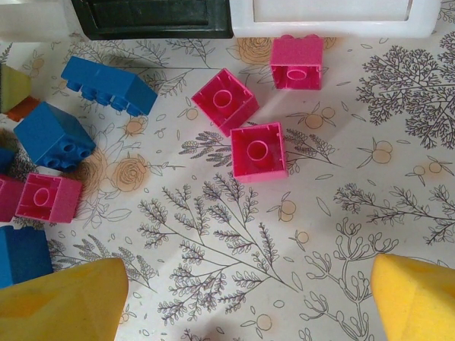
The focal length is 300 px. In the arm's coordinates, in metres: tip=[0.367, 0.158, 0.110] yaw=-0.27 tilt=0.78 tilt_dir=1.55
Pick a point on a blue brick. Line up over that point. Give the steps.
Blue brick: at (56, 143)
Going straight down, the gripper lands at: (285, 262)
Error right in the image ≈ -0.151 m
Error up in the image ≈ 0.082 m
Image right, in the arm's axes = (cos(yaw), sin(yaw)) = (cos(-0.27), sin(-0.27)) = (0.964, -0.267)
Image up, in the arm's axes = (-sin(yaw), cos(yaw)) = (0.267, 0.964)
Move = error right * image right + error up * image up = -0.151 * (0.964, -0.267) + 0.082 * (0.267, 0.964) = (-0.124, 0.119) m
Target = tip + move = (0.367, 0.158) + (-0.124, 0.119) = (0.243, 0.277) m
Length of the move = sqrt((-0.124)^2 + 0.119^2) = 0.172 m
Lined up to begin with (within 0.02 m)? 0.172 >= 0.02, so no
